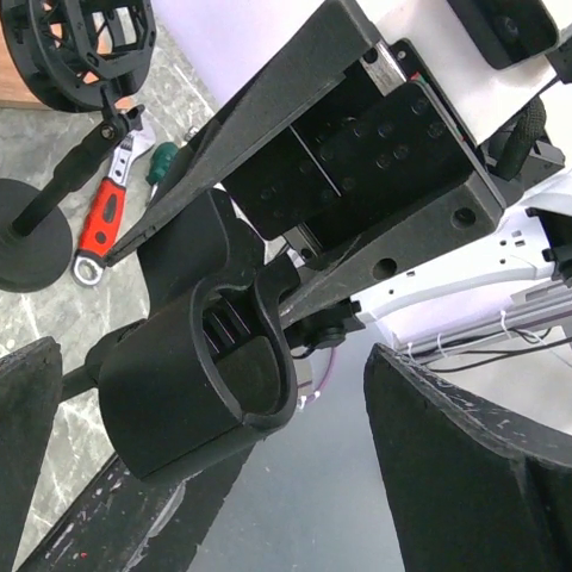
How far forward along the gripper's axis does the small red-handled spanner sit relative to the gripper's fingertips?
29.4 centimeters in the pointing direction.
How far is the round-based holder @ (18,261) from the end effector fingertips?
The gap is 35.7 centimeters.
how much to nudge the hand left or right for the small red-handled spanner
Roughly 13.4 centimeters left for the small red-handled spanner.
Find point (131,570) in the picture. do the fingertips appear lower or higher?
The fingertips are higher in the picture.
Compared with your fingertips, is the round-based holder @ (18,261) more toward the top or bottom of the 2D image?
The round-based holder @ (18,261) is nearer the top of the 2D image than the fingertips.
